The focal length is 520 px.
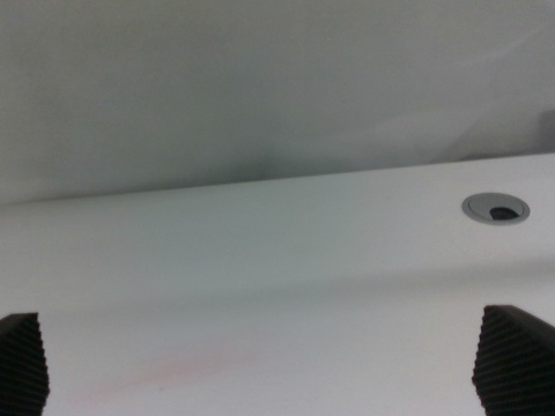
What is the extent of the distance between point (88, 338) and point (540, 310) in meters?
0.321

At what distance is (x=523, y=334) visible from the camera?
10.4 cm

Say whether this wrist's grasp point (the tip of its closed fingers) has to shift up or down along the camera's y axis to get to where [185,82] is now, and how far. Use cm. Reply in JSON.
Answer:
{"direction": "up", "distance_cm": 16.4}

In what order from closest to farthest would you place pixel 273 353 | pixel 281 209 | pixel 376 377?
pixel 376 377
pixel 273 353
pixel 281 209

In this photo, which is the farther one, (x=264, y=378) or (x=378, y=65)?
(x=378, y=65)

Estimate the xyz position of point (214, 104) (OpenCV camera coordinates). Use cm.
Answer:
(-6.8, -11.1, 55.7)

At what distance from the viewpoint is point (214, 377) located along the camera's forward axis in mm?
340

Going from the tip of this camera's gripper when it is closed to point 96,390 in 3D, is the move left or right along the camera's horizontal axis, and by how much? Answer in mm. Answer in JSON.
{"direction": "left", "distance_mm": 116}

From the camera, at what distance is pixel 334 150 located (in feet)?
1.975

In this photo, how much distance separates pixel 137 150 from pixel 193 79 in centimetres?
10.4

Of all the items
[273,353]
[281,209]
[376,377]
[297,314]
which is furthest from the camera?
[281,209]

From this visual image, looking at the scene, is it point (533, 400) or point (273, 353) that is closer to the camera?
point (533, 400)

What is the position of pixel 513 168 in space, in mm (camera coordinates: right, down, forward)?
(243, -41, 565)

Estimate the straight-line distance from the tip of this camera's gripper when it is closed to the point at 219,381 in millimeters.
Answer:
233

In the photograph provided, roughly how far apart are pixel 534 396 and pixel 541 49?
0.570 m

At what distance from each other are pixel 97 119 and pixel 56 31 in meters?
0.095

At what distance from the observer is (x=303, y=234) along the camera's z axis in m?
0.478

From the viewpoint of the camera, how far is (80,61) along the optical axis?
1.693 ft

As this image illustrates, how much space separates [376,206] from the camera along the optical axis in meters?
0.514

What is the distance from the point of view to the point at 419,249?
17.61 inches

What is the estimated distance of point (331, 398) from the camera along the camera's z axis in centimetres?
32.1

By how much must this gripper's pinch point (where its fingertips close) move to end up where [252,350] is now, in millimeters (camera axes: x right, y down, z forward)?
(-15, 65, 238)

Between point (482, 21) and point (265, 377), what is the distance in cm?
42.9

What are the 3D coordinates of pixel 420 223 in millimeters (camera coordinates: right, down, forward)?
(127, 14, 482)

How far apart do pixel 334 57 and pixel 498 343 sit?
475mm

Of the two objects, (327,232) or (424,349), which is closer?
(424,349)

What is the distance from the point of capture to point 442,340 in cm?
35.8
